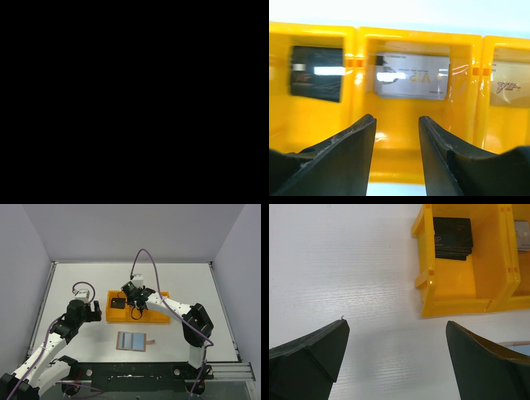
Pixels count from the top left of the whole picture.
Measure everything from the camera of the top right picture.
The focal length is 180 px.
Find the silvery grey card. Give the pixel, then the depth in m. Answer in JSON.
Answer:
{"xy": [412, 75], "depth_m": 0.231}

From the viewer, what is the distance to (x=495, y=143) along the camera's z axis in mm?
248

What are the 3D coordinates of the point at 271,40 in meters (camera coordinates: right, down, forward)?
(-0.139, -0.063, 0.189)

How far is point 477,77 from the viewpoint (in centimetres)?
16.7

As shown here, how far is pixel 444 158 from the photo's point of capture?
7.3cm

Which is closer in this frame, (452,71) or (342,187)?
(342,187)

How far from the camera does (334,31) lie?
161 millimetres

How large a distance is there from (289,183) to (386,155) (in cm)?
20.5

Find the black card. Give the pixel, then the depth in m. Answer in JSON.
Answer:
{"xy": [317, 78], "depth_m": 0.229}

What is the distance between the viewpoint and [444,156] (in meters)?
0.073

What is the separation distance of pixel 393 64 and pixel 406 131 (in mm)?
94

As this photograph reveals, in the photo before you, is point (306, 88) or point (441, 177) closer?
point (441, 177)

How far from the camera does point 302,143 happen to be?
0.805 feet

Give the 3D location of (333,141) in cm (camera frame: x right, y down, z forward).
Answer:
(-3.2, 2.1, 8.5)

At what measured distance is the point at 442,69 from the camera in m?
0.232

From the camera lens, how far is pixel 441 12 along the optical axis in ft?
0.773

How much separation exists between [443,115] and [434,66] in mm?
68

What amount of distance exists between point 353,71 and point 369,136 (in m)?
0.069
